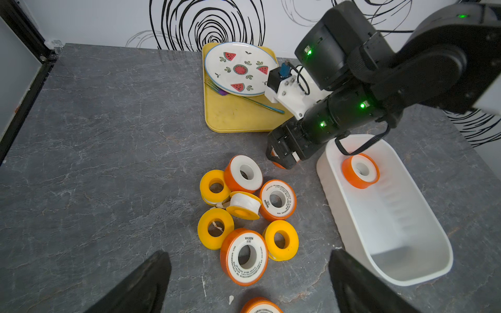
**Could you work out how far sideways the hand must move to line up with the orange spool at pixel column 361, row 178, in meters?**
Should be 0.233 meters to the right.

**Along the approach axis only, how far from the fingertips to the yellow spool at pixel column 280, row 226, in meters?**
About 0.156 meters.

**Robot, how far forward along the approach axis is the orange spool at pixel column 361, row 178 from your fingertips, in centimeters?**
24.3 centimeters.

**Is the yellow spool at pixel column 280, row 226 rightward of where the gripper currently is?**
yes

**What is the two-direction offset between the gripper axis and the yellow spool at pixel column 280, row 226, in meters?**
The sideways and vertical offset from the gripper's axis to the yellow spool at pixel column 280, row 226 is 0.055 meters to the right and 0.145 meters down.

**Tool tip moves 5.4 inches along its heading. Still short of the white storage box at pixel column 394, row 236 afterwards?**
yes

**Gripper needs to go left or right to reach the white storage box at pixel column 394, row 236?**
For the white storage box at pixel column 394, row 236, it's right.

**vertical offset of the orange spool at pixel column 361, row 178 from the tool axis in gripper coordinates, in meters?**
The up/down move of the end effector in its own frame that lines it up with the orange spool at pixel column 361, row 178 is 0.111 meters down.

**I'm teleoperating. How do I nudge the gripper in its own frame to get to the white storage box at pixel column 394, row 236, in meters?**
In the gripper frame, the offset from the fingertips to the white storage box at pixel column 394, row 236 is 0.288 meters to the right, 0.197 meters down and 0.180 meters forward.

